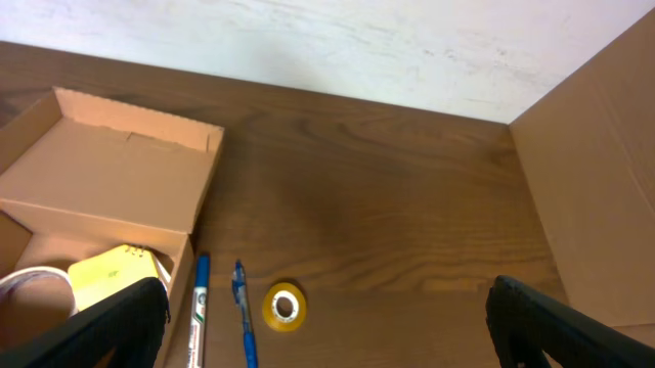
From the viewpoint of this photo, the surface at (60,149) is 37 cm away.
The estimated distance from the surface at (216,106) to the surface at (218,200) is 17 cm.
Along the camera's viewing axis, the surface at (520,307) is 8 cm out.
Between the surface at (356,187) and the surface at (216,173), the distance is 22 cm.
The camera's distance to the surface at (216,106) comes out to 54 cm.
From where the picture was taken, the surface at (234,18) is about 48 cm away.
